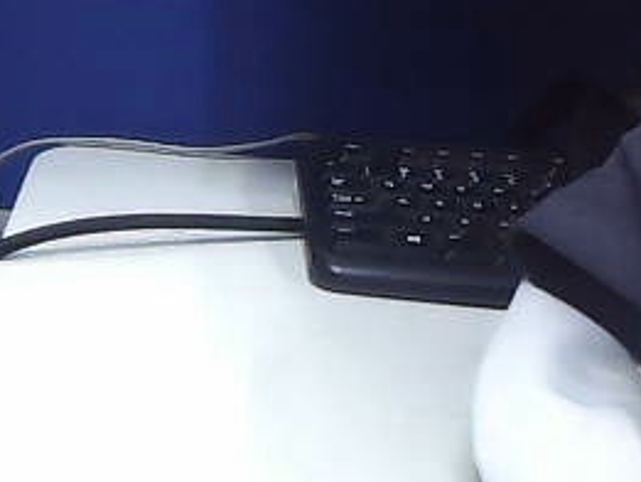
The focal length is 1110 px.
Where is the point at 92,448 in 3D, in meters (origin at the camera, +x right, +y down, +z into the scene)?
(-0.076, 0.069, 0.362)

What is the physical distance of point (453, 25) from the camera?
736 mm

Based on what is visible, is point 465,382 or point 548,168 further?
point 548,168

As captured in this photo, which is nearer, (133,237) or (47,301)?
(47,301)

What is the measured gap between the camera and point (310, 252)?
1.786ft

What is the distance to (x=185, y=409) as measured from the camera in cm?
39.6

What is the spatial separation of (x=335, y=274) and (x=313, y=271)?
0.049ft

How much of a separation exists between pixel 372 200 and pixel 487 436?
0.845ft

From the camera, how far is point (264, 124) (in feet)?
2.478

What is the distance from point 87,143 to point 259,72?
0.399 feet

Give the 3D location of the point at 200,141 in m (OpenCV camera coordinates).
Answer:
(-0.081, -0.067, 0.755)

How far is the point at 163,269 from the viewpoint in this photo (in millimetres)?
524

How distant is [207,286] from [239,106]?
26.3cm

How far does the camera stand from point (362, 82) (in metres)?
0.748

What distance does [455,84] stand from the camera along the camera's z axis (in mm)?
751

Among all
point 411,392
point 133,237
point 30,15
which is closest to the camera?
point 411,392

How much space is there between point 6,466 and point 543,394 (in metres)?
0.170

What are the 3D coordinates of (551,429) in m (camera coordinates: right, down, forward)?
(0.067, 0.055, 0.329)

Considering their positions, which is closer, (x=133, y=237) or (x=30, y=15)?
(x=133, y=237)

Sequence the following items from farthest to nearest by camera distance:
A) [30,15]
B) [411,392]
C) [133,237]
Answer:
1. [30,15]
2. [133,237]
3. [411,392]

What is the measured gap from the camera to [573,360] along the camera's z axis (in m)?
0.362

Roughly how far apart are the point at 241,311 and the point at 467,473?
0.485 ft

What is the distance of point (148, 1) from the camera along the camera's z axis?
720mm
